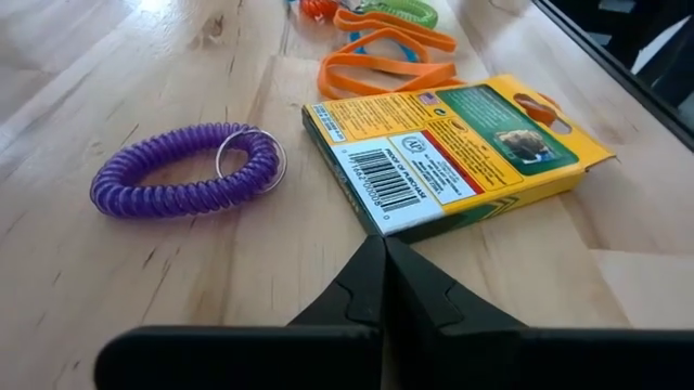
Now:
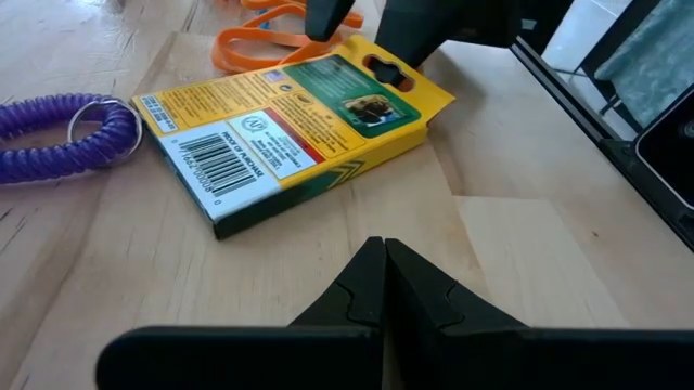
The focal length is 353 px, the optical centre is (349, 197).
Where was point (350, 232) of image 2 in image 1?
[479, 271]
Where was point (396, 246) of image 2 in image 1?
on the gripper
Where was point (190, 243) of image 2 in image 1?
[320, 279]
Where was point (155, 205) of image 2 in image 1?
[279, 235]
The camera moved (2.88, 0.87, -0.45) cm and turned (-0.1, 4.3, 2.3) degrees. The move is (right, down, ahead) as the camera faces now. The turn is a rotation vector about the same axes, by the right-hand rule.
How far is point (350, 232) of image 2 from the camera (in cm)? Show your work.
In image 1: (479, 271)
Lens distortion: small
Corrected for the turn = (479, 271) rotated by (0.1, -4.3, -2.3) degrees = (452, 264)
Parallax in x = 452 − 350 = 102 px
Pixels from centre = 452 − 349 = 103 px
Depth = (focal length × move right − pixels from centre × move ahead) ÷ parallax = (353 × 2.88 − 103 × (-0.45)) ÷ 102 = (1016.64 − (-46.35)) ÷ 102 = 1062.99 ÷ 102 = 10.4 cm
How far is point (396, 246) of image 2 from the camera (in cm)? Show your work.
In image 1: it moves with the camera, so can't triangulate
Depth by eye ≈ 9.7 cm
